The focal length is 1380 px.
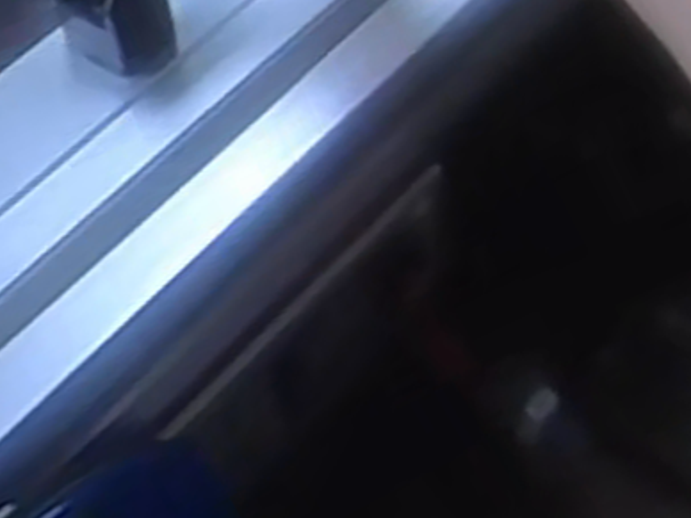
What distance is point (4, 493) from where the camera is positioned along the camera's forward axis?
277 millimetres

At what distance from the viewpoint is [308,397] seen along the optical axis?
0.37m

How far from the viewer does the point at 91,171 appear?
1.025 ft

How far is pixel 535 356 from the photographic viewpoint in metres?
0.48

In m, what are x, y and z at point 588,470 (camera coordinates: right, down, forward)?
(0.087, 0.076, 0.485)

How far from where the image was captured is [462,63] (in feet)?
1.11

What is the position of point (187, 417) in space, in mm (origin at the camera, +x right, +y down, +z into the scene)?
(-35, 36, 314)

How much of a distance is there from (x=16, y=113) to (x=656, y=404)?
0.804 ft

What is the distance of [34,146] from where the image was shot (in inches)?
12.35

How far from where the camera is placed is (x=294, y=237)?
0.33 meters

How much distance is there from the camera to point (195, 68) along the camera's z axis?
0.33 metres

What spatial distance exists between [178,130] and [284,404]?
3.03 inches

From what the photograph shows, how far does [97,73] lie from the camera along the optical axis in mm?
326

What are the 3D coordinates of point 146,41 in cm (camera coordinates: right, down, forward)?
(-4.4, -4.8, 31.5)
